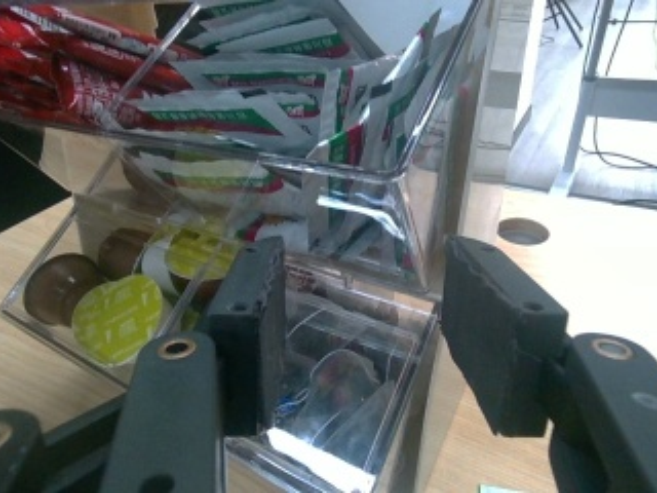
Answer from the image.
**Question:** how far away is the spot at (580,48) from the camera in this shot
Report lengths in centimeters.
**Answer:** Roughly 341.3 centimeters from the viewpoint.

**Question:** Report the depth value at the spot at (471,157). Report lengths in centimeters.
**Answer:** It's about 16.3 centimeters away.

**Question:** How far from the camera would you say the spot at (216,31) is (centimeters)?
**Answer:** Somewhere near 20.1 centimeters.

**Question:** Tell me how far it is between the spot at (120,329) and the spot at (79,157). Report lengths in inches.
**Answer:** 3.7 inches

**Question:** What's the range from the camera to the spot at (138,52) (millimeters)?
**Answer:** Its depth is about 187 millimeters.

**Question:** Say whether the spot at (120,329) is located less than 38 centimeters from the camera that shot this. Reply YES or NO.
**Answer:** YES.

